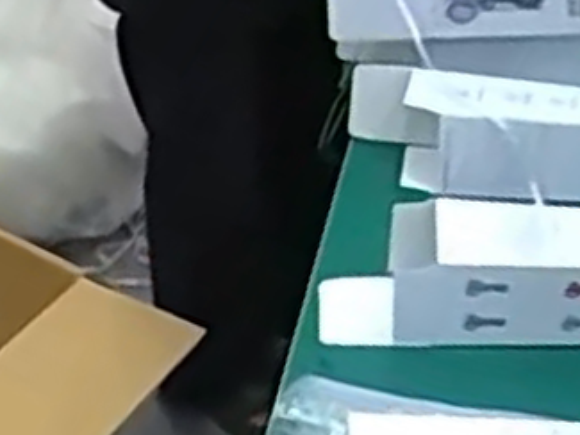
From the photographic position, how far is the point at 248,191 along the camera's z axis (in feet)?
5.425

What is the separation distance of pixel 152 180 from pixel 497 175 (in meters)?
0.720

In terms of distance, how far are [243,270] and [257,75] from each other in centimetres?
42.4

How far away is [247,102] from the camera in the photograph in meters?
1.505

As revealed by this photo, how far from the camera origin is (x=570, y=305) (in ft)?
3.058

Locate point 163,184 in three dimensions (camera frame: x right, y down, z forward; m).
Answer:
(-0.178, -0.046, 1.755)

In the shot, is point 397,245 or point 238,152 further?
point 238,152

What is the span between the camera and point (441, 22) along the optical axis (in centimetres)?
119.8

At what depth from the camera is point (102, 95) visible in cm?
220.3

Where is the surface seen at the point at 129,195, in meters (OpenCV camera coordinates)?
(-0.291, -0.041, 2.270)

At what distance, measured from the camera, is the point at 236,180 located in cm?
164.6

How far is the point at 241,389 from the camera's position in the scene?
196.9 centimetres

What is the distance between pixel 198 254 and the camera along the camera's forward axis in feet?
6.003

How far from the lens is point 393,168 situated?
3.908 feet

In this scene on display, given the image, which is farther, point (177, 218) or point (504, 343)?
point (177, 218)

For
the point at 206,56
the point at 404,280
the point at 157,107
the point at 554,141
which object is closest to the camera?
the point at 404,280

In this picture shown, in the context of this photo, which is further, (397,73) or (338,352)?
(397,73)

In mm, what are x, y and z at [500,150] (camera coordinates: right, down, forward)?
(190, -60, 1125)

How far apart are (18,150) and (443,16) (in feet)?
3.850

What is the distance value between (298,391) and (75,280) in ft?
2.765

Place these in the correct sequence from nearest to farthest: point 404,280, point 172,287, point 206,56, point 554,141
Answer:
point 404,280, point 554,141, point 206,56, point 172,287

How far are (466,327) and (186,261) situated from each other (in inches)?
36.94

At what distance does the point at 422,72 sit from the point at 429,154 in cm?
8.1
